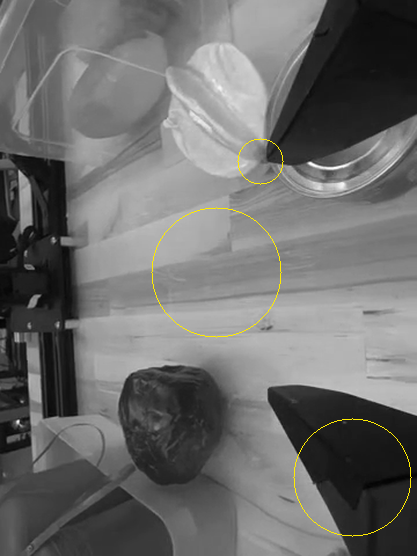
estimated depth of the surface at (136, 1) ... 23.0 centimeters.
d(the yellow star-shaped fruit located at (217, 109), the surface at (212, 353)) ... 17.7 centimeters.
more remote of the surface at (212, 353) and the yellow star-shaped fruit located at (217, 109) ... The surface at (212, 353).
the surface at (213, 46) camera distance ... 24.4 centimeters.
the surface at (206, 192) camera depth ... 30.8 centimeters.
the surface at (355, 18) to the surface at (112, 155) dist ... 37.9 centimeters.
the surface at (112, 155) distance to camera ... 40.8 centimeters.
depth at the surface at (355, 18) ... 6.2 centimeters.
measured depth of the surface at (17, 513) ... 25.9 centimeters.
